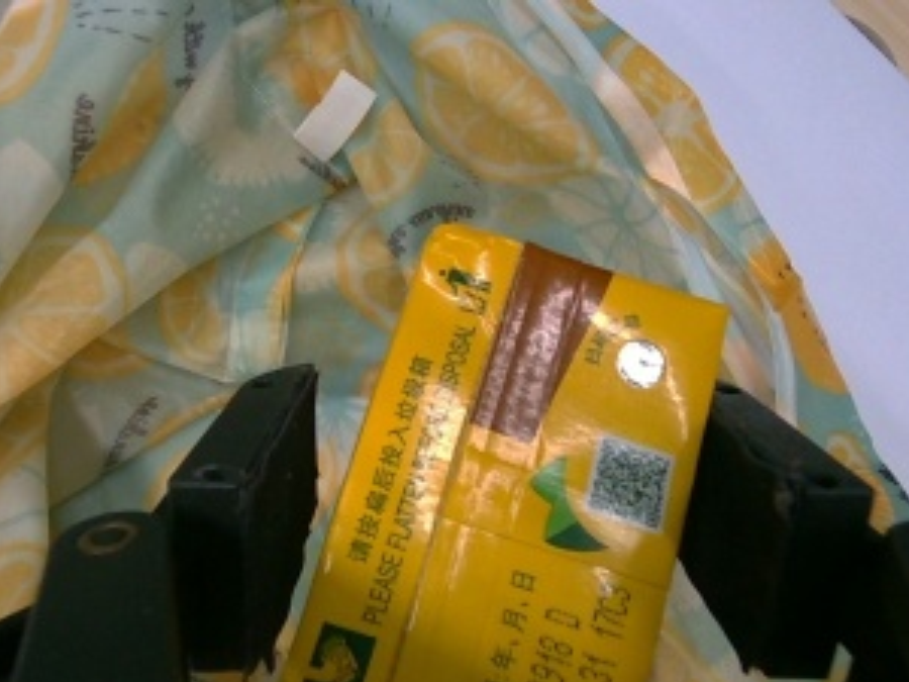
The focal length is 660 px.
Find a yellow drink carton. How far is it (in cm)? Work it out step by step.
Pixel: (480, 622)
Edges: (354, 469), (671, 570)
Size in the image = sqrt((671 - 354)**2 + (570 - 469)**2) = 333 px
True size ~ 3.8 cm
Distance = focal length * true size / size in the image = 660 * 3.8 / 333 = 7.5 cm
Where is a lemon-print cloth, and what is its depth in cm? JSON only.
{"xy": [74, 244], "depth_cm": 13.3}
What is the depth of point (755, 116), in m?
0.22
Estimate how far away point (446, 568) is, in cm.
7.4
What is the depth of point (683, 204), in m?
0.17
